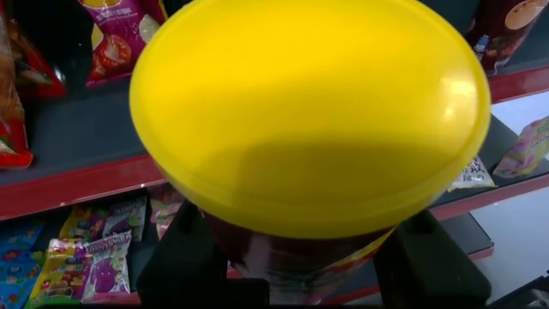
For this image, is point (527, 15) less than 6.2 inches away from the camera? No.
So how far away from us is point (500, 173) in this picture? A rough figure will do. Looks like 31 inches.
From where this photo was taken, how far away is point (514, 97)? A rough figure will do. Its depth is about 16 inches.
